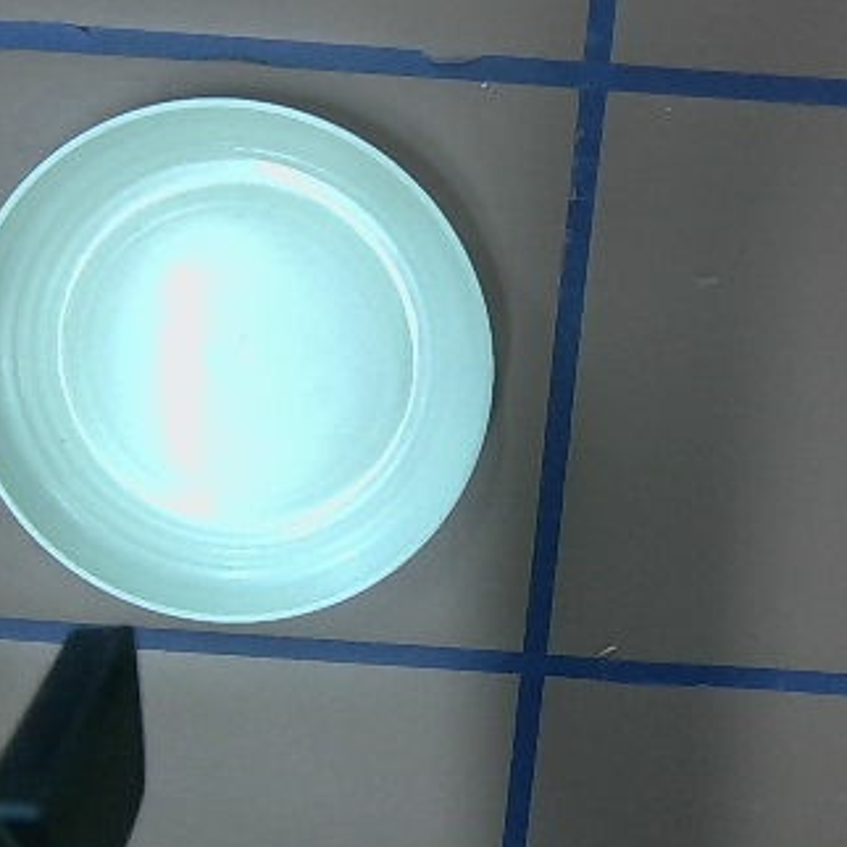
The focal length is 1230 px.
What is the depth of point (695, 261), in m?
0.467
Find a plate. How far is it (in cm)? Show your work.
Position in the image: (224, 327)
Edges: (226, 98), (226, 619)
Apparent size = 619 - 98 = 521 px
Real size ≈ 19.7 cm
Depth = focal length · real size / apparent size = 1230 · 19.7 / 521 = 46.5 cm
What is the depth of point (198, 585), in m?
0.478
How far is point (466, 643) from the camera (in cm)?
50.3
